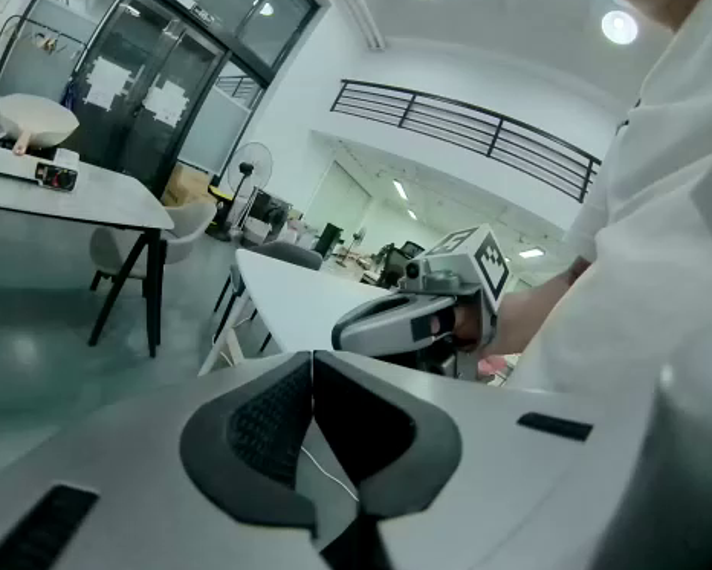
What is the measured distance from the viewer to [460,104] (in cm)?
274.2

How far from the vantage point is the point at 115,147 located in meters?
1.470

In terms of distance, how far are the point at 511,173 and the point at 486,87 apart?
55.34 inches

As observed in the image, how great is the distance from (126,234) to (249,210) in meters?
2.550

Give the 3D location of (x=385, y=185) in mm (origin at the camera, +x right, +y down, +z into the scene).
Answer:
(714, -2170, 4836)

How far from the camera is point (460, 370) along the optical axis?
21.7cm

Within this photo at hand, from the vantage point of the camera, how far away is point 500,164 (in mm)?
2754

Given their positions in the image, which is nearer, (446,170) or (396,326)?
(396,326)

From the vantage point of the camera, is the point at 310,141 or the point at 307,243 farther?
the point at 307,243

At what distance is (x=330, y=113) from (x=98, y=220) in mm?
4185

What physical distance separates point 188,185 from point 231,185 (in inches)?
24.19

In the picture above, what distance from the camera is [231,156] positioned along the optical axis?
284.6cm

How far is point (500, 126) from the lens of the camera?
2590 mm

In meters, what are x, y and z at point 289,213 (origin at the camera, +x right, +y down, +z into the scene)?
(-1.126, -1.228, 3.693)

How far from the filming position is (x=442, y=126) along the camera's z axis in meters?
2.928

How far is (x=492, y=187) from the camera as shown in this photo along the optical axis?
283.4 cm

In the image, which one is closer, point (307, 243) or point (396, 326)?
point (396, 326)
